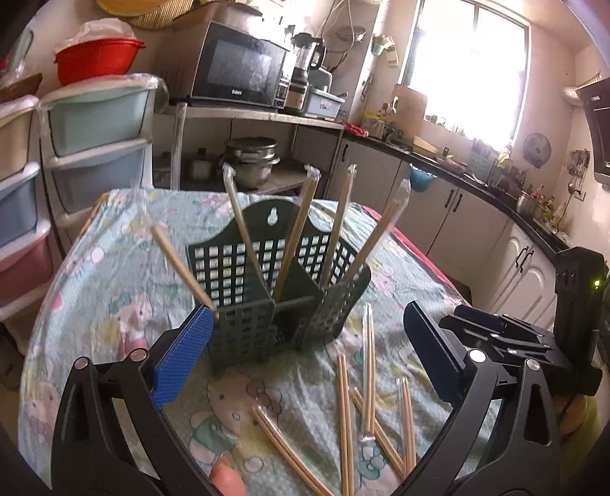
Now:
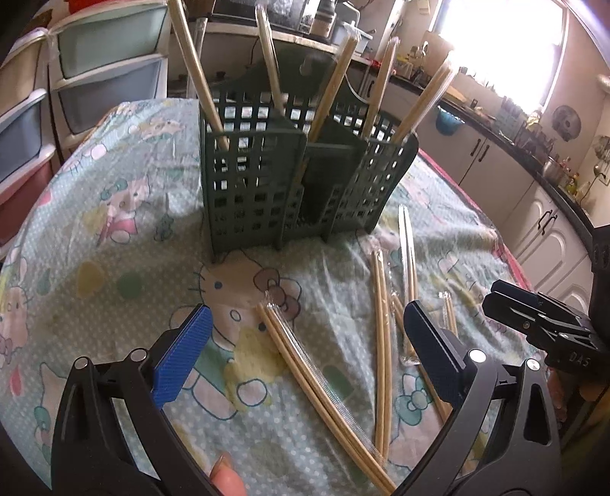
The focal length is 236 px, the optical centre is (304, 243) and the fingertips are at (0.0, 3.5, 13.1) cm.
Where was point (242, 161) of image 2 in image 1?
[229, 320]
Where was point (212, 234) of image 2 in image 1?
[211, 358]
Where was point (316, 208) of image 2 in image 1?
[291, 325]
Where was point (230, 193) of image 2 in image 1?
[223, 339]
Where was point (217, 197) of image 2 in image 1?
[214, 342]
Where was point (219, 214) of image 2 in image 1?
[216, 349]
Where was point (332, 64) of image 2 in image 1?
[295, 209]
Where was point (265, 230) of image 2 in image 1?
[251, 353]
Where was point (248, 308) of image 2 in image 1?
[245, 411]
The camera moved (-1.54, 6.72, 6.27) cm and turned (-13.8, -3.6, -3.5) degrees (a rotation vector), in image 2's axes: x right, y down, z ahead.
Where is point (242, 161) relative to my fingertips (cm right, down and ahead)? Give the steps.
Same point in image 1: (229, 320)
Lens distortion: too large to triangulate
Estimated depth ≈ 13.7 cm
Right of the camera ≈ -3.8 cm
Down from the camera ≈ -5.1 cm
Offset = (right, down, depth) - fingertips = (-3.8, -5.1, 13.7) - (0.0, 3.5, 13.1) = (-3.8, -8.6, 0.6) cm
Between the fingers? no
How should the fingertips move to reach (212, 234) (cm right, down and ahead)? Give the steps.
Same point in image 1: (211, 358)
Lens distortion: too large to triangulate
Estimated depth ≈ 16.6 cm
Right of the camera ≈ -6.9 cm
Down from the camera ≈ -0.7 cm
Offset = (right, down, depth) - fingertips = (-6.9, -0.7, 16.6) - (0.0, 3.5, 13.1) = (-6.9, -4.2, 3.5) cm
Between the fingers? no
